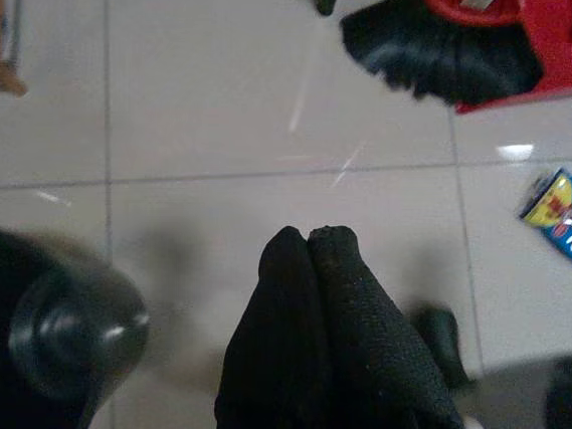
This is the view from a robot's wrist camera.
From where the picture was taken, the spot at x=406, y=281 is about 659 millimeters away.
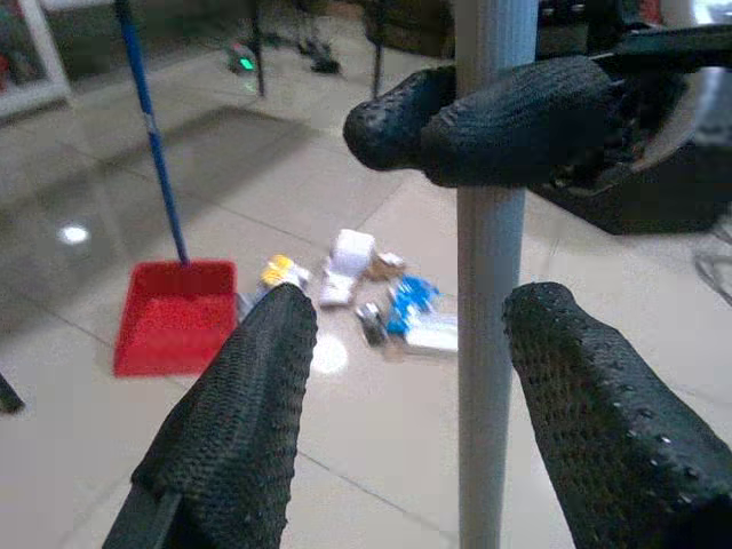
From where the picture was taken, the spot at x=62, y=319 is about 1077 millimeters away.
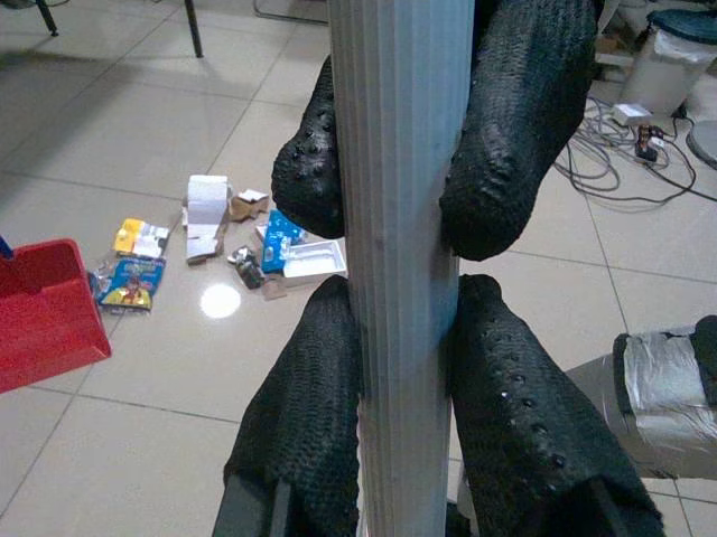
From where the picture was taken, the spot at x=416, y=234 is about 73 millimeters away.
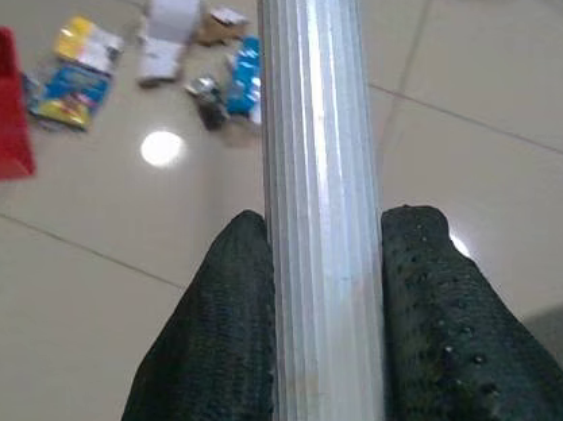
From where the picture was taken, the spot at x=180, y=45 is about 1111 millimeters away.
